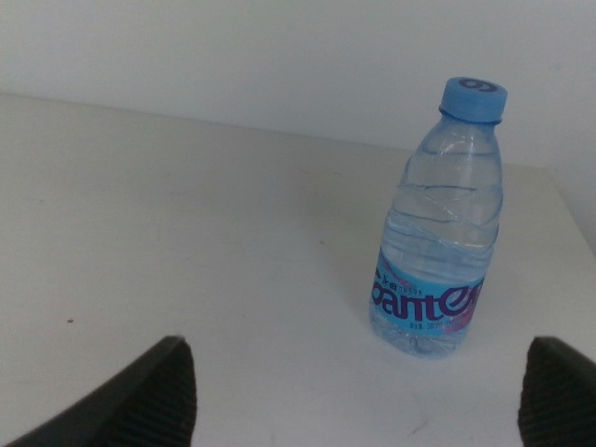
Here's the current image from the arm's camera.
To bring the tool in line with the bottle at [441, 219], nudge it right.
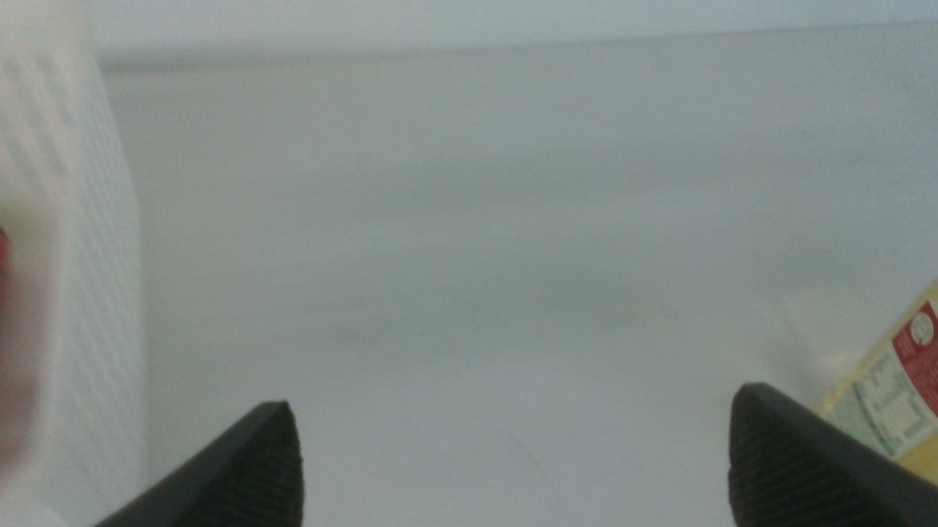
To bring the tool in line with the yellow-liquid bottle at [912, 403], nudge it right.
